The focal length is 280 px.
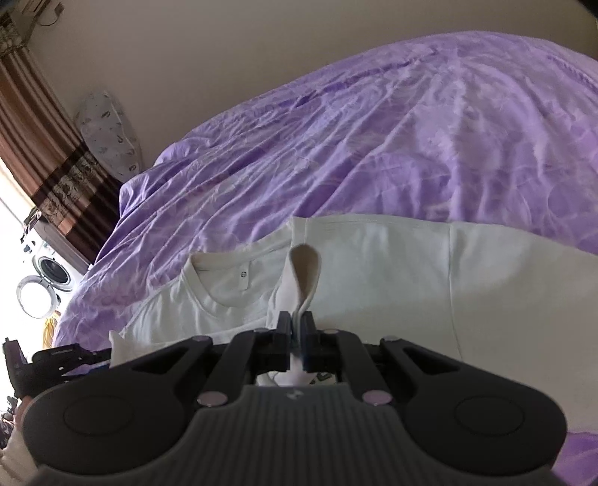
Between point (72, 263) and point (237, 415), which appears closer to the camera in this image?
point (237, 415)

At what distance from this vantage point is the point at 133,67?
1285 mm

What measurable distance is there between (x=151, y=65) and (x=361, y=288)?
1.872m

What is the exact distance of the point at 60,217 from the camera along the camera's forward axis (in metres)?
1.187

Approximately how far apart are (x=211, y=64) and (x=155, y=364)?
180.4cm

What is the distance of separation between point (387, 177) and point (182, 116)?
5.662 feet

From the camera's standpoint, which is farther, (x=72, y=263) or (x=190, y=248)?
(x=72, y=263)

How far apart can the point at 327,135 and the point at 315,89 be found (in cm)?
32.9

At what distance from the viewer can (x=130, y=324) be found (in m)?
0.400

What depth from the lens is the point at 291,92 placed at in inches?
30.79

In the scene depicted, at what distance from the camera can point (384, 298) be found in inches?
10.30

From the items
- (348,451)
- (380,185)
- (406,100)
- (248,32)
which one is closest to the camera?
(348,451)

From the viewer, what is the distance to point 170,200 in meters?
0.601

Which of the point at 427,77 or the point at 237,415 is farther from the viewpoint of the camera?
the point at 427,77

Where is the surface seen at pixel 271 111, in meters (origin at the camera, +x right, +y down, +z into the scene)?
(-0.070, -0.406, 0.738)

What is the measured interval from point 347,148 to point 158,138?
176.4cm

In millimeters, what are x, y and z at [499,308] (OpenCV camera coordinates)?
(180, 51, 195)

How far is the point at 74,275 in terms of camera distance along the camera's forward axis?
1685 mm

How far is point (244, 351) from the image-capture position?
0.081 meters

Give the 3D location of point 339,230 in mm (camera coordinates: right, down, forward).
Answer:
(52, -25, 330)

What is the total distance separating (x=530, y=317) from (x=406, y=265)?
0.138 meters

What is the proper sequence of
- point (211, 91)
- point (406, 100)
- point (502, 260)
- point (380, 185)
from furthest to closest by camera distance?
point (211, 91)
point (406, 100)
point (380, 185)
point (502, 260)

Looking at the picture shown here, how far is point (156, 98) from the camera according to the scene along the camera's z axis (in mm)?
1478
